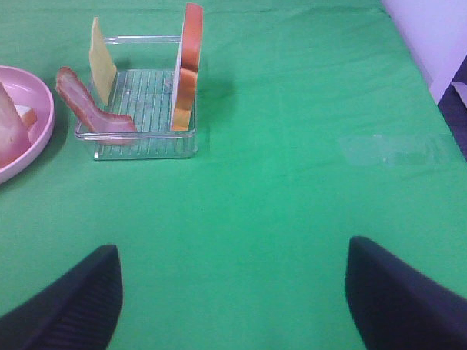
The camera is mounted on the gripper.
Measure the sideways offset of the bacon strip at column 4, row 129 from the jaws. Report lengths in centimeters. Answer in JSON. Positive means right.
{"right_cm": -24.9}
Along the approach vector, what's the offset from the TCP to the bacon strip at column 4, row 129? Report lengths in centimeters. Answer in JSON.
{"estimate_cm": 33.1}
